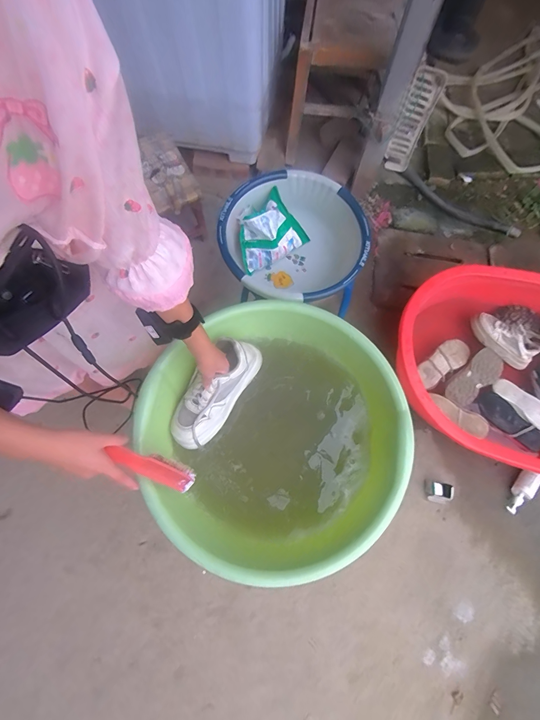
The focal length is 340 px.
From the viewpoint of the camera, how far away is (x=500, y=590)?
3.603 feet

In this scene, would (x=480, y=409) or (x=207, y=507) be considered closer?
(x=207, y=507)

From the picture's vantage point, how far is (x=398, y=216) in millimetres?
1546

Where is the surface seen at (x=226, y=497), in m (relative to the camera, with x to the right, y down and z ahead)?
(-0.083, 0.263, 0.645)

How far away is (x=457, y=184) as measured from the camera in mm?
1572

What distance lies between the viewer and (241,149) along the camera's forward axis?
1379 mm

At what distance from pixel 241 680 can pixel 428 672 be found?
0.57 metres

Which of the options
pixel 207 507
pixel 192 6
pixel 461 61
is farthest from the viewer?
pixel 461 61

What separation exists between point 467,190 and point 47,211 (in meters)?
1.83

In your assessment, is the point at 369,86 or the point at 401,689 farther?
the point at 369,86

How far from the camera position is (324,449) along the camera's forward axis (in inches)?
26.77

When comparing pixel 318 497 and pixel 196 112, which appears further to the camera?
pixel 196 112

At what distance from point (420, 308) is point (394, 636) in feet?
3.40

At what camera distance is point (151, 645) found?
1042mm

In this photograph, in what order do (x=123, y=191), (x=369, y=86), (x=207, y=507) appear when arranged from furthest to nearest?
(x=369, y=86), (x=207, y=507), (x=123, y=191)

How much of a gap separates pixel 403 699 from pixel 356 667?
0.540 feet

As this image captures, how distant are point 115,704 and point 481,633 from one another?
1.15 meters

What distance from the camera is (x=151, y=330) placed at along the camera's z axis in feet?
1.73

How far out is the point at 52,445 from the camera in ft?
1.34

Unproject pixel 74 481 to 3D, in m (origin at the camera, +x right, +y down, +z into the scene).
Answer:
(-0.659, 0.409, 1.137)

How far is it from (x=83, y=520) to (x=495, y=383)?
1505 mm

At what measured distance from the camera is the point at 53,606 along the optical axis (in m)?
1.09

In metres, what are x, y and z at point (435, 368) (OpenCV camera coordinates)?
(0.597, 0.030, 1.219)
